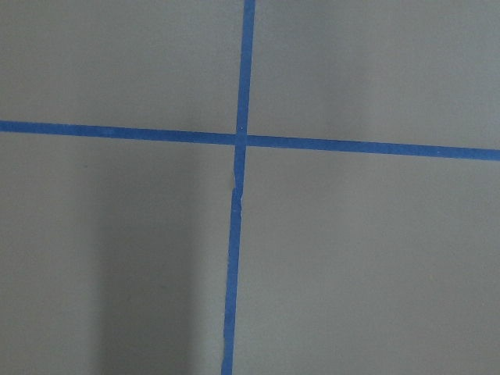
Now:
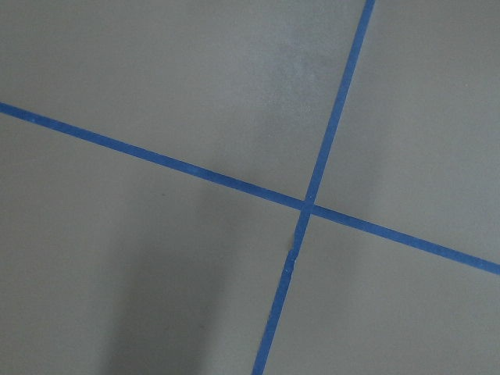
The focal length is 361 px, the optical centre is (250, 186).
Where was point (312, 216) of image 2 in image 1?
[247, 147]
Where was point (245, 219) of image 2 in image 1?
[178, 169]
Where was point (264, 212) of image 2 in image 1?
[196, 157]
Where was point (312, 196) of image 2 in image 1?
[243, 127]
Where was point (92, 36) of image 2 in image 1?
out of view
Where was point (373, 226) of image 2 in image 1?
[315, 142]
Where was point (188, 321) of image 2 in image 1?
[148, 286]
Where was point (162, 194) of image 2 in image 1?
[85, 166]
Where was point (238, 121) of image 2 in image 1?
[143, 65]
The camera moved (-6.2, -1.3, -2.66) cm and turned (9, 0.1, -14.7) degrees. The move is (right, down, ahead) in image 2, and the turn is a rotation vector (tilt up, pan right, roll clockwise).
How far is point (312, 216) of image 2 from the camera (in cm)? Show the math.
In image 1: (247, 147)
Lens distortion: small
Corrected for the turn = (247, 147) rotated by (-9, -0.1, 14.7) degrees = (249, 204)
Disparity in x = 249 - 312 = -63 px
Pixels from centre = 249 - 250 = -1 px
Depth = (focal length * move right - pixels from centre * move ahead) / disparity = (361 * (-6.2) - (-1) * (-2.66)) / (-63) = (-2238.2 - 2.66) / (-63) = -2240.86 / (-63) = 35.6 cm
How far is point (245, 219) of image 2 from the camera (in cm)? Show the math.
In image 1: (178, 169)
Lens distortion: small
Corrected for the turn = (178, 169) rotated by (-9, -0.1, 14.7) degrees = (177, 207)
Disparity in x = 177 - 245 = -68 px
Pixels from centre = 177 - 250 = -73 px
Depth = (focal length * move right - pixels from centre * move ahead) / disparity = (361 * (-6.2) - (-73) * (-2.66)) / (-68) = (-2238.2 - 194.18) / (-68) = -2432.38 / (-68) = 35.8 cm
